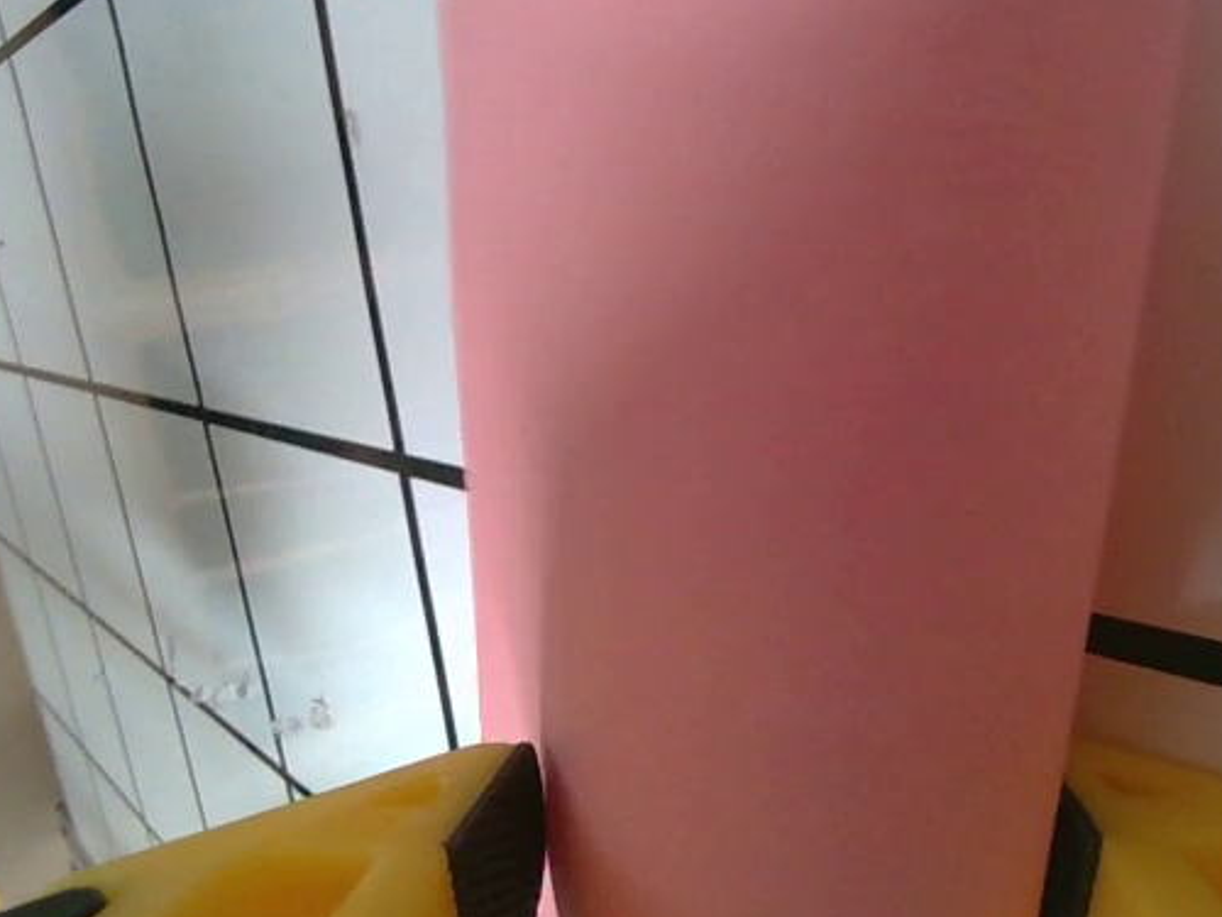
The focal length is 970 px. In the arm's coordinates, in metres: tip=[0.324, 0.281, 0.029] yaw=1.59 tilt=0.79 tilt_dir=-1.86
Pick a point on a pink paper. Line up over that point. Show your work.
Pink paper: pixel (812, 103)
Going straight down, the gripper lands at: (770, 787)
Gap right in the image ≈ 0.003 m
Gap up in the image ≈ 0.063 m
Image right, in the arm's axes = (cos(yaw), sin(yaw)) = (cos(1.59), sin(1.59)) = (-0.019, 1.000)
Image up, in the arm's axes = (-sin(yaw), cos(yaw)) = (-1.000, -0.019)
Move = gap right × image right + gap up × image up = 0.003 × (-0.019, 1.000) + 0.063 × (-1.000, -0.019) = (-0.063, 0.002) m
Goal = tip + move = (0.324, 0.281) + (-0.063, 0.002) = (0.261, 0.283) m
Distance to move = √((-0.063)² + 0.002²) = 0.063 m
Lined up before moving (within 0.02 m)? 0.063 ≥ 0.02, so no
